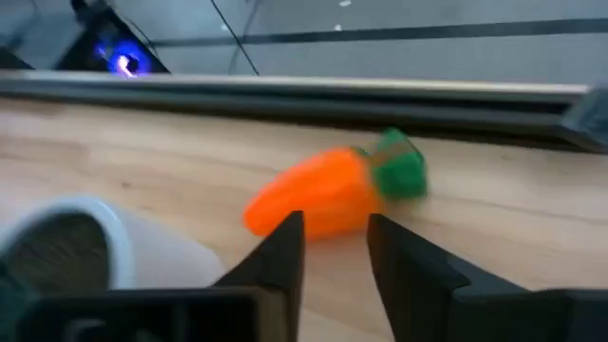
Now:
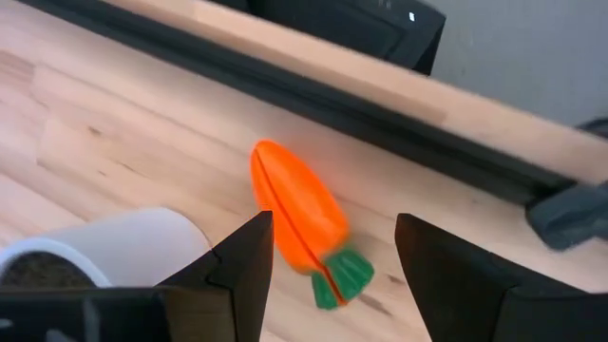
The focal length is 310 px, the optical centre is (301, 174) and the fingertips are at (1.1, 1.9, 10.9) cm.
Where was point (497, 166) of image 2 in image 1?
[508, 106]
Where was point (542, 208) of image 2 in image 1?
[577, 112]
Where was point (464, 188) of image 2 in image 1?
[491, 148]
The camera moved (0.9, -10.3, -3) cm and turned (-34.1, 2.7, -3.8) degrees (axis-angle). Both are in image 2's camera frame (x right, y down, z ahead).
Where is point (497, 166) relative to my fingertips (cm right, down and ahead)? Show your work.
In image 1: (508, 106)
Lens distortion: small
With the camera's turn undone = (508, 106) rotated by (34.1, -2.7, 3.8) degrees = (574, -121)
Disparity in y = -121 - 166 = -287 px
Pixels from centre = -121 - 174 = -295 px
Depth = (focal length · move down - pixels from centre · move ahead) / disparity = (310 · (-10.3) - (-295) · (-3)) / (-287) = (-3193 - 885) / (-287) = -4078 / (-287) = 14.2 cm
Right of the camera = (x - centre x) · depth / focal length = (497 - 301) · 14.2 / 310 = 9.0 cm
Down from the camera = (y - centre y) · depth / focal length = (166 - 174) · 14.2 / 310 = -0.4 cm
From the fingertips = (right, down, depth) - fingertips = (9.0, -0.4, 14.2) - (1.1, 1.9, 10.9) = (7.9, -2.3, 3.3) cm
Is that point where the fingertips would close? no
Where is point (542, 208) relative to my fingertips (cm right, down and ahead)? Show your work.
In image 1: (577, 112)
Lens distortion: small
With the camera's turn undone = (577, 112) rotated by (34.1, -2.7, 3.8) degrees = (653, -100)
Disparity in y = -100 - 208 = -308 px
Pixels from centre = -100 - 174 = -274 px
Depth = (focal length · move down - pixels from centre · move ahead) / disparity = (310 · (-10.3) - (-274) · (-3)) / (-308) = (-3193 - 822) / (-308) = -4015 / (-308) = 13.0 cm
Right of the camera ≈ 10.3 cm
Down from the camera ≈ 1.4 cm
From the fingertips = (right, down, depth) - fingertips = (10.3, 1.4, 13.0) - (1.1, 1.9, 10.9) = (9.2, -0.5, 2.1) cm
Is that point where the fingertips would close? no
